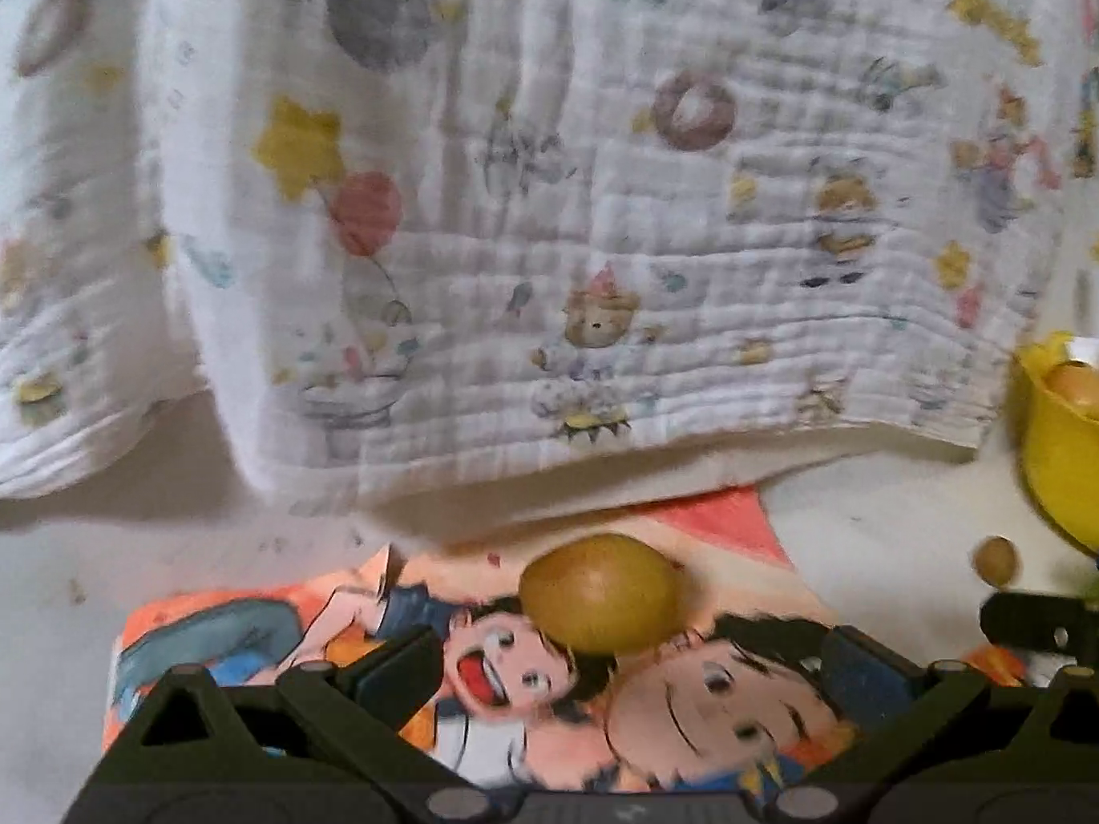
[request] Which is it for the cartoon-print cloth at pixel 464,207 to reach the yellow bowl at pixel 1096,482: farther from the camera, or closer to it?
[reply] farther
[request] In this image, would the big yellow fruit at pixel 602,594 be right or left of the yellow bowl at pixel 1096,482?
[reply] left
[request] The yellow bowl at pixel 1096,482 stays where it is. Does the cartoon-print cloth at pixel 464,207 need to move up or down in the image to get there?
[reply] down
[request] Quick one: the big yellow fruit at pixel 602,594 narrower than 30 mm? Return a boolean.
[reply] False
